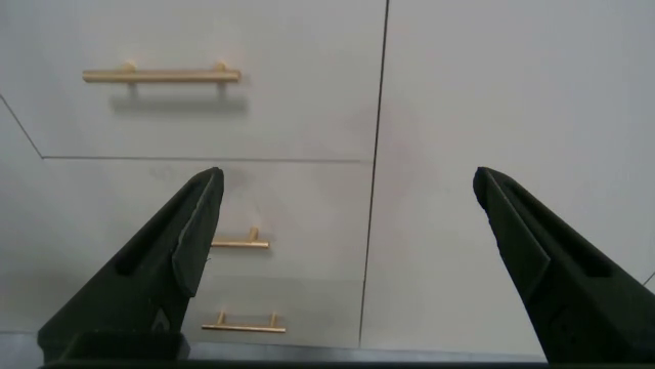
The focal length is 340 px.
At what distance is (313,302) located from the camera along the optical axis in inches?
23.36

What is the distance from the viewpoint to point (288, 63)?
0.32 meters

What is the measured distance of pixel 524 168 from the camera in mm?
394

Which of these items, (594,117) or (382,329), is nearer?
(594,117)

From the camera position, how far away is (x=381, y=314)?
2.032 ft

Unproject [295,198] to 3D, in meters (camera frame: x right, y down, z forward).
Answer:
(-0.039, 0.018, 0.430)

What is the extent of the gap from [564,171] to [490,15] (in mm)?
223

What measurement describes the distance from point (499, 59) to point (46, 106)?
461 mm

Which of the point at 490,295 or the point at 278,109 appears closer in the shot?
the point at 278,109

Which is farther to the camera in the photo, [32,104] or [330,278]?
[330,278]

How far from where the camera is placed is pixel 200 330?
2.212ft

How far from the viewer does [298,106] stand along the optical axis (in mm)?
347

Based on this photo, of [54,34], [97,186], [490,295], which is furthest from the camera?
[490,295]

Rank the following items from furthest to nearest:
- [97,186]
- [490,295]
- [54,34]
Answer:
[490,295], [97,186], [54,34]

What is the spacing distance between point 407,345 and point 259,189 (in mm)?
519

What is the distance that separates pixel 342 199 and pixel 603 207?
0.34 metres

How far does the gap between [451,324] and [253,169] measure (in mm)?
503

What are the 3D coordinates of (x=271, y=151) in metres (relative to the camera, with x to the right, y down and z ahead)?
(-0.061, -0.038, 0.383)

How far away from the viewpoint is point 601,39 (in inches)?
11.63

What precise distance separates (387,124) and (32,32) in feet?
1.14

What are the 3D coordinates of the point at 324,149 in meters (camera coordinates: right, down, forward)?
(0.000, -0.040, 0.382)

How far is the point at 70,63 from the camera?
0.32 meters

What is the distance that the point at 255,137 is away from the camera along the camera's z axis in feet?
1.22
